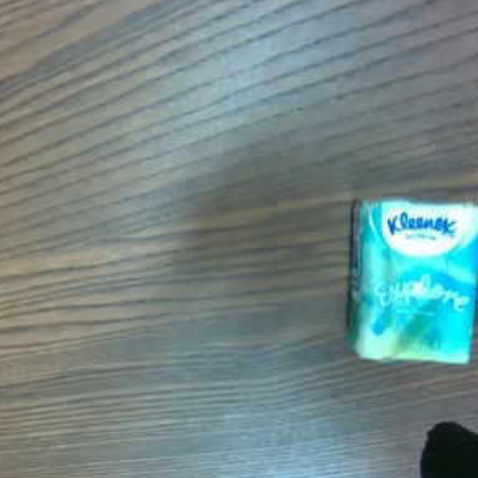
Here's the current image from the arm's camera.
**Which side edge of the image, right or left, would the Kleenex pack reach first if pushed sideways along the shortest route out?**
right

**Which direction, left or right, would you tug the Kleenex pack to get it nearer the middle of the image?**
left

